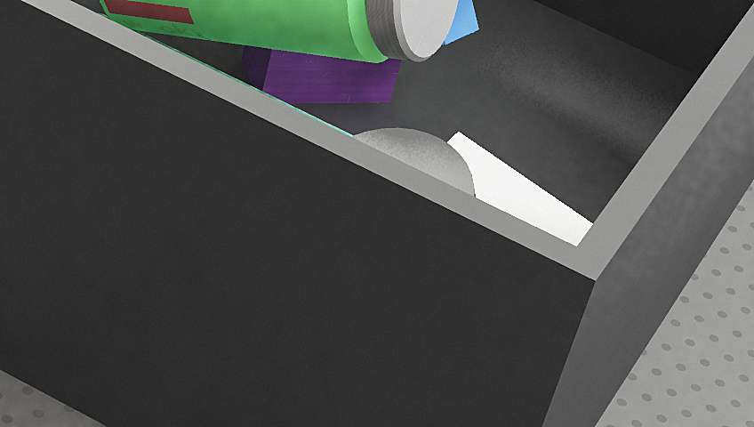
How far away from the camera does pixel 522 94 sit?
1.11m

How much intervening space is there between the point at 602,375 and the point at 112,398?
0.19 m

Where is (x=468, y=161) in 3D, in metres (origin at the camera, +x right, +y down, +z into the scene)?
(0.036, -0.021, 0.927)

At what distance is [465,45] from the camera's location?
44.53 inches

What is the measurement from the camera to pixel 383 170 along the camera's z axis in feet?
2.52

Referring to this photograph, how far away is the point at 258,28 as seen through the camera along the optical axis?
906 millimetres

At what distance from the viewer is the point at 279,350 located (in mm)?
827

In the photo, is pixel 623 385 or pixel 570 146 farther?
pixel 570 146

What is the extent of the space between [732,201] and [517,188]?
162 millimetres

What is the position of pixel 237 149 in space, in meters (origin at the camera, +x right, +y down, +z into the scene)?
(-0.047, -0.022, 0.787)

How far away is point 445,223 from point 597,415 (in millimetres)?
205

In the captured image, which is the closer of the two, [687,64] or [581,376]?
[581,376]

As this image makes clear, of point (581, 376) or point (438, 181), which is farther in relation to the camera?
point (581, 376)

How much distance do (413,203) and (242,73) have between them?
1.064 ft

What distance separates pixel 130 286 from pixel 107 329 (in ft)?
0.09

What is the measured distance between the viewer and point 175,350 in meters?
0.85

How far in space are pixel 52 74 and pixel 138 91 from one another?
0.114 feet

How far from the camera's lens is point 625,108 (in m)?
1.12

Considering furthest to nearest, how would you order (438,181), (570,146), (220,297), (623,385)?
(570,146) > (623,385) > (220,297) > (438,181)

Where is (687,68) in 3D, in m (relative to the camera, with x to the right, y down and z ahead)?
(0.155, -0.072, 1.155)

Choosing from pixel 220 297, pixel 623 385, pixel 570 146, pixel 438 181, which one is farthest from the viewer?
pixel 570 146

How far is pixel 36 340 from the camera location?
88.2cm

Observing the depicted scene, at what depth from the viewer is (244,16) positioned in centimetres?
90.4
